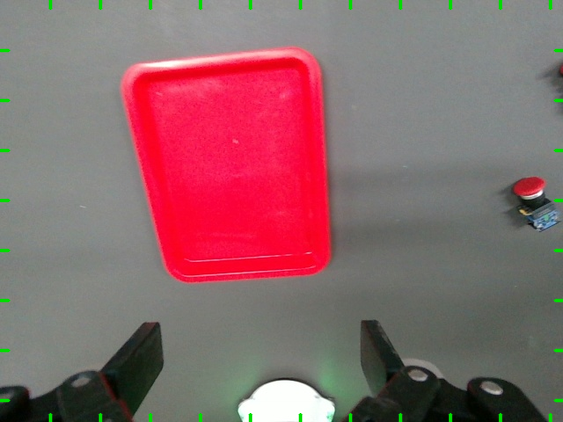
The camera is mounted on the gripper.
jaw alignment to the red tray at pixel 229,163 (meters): left by 0.073, up by 0.109
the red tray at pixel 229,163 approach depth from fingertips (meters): 0.360
